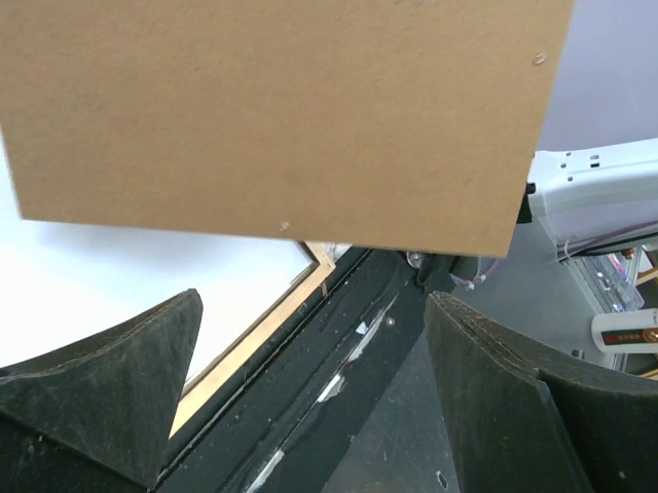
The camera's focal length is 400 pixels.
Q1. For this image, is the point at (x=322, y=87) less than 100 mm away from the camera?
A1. no

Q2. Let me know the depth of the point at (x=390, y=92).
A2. roughly 194 mm

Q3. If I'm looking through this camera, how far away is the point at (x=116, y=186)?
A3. roughly 211 mm

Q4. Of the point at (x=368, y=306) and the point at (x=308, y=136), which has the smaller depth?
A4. the point at (x=308, y=136)

